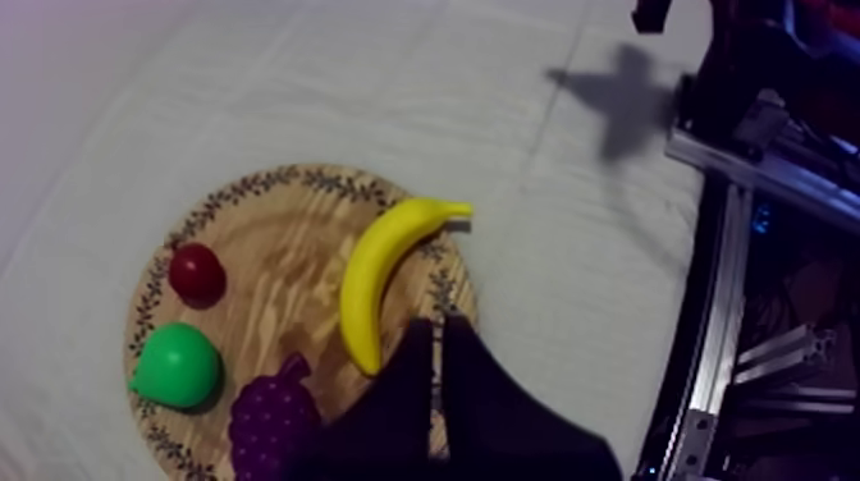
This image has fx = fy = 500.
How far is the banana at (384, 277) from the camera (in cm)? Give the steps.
Actual size ≈ 13.7 cm
Edge pixels: (345, 344), (431, 199)
Size in pixels = √((431 - 345)² + (344 - 199)²) = 169 px
Depth = focal length × actual size / size in pixels = 500 × 13.7 / 169 = 40.5 cm
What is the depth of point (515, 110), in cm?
48.6
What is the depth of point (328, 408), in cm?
37.2
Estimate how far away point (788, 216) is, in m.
0.402
